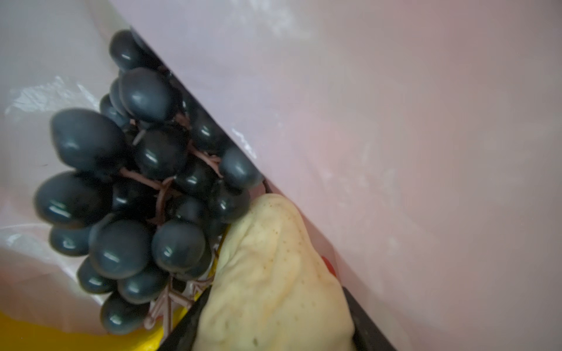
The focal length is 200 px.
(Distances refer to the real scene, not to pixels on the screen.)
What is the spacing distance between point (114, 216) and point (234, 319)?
0.05 m

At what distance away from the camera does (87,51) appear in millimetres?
121

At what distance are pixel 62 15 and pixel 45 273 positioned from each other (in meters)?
0.15

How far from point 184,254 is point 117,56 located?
0.08 m

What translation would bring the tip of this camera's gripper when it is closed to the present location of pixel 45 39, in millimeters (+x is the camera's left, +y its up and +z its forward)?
(139, 135, 27)

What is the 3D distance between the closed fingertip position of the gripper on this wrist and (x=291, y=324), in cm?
3.5

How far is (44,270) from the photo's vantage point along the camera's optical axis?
0.372 ft

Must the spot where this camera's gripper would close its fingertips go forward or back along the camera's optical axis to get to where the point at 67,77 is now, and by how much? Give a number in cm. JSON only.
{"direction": "forward", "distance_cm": 2.6}

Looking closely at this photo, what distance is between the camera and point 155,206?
0.254 ft

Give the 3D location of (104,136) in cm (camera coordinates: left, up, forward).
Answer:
(5.3, 1.4, 6.1)

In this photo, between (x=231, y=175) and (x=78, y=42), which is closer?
(x=231, y=175)

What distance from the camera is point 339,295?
7.1 cm

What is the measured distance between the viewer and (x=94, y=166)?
0.198 ft

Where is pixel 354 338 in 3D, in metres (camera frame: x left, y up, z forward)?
(-0.027, -0.049, 0.068)

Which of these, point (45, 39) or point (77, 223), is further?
point (45, 39)

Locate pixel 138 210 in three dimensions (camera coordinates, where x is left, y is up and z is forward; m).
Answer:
(0.051, -0.009, 0.074)

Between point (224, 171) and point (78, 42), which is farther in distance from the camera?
point (78, 42)

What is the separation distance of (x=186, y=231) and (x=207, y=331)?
30 millimetres

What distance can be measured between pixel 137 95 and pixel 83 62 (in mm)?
98

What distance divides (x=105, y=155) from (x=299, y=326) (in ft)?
0.26

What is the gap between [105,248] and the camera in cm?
6.2

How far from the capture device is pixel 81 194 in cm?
6.1

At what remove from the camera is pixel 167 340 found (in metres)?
0.06

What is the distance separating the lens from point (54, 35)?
121mm

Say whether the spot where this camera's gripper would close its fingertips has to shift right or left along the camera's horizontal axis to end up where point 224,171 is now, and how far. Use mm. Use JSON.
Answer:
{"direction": "left", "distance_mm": 19}
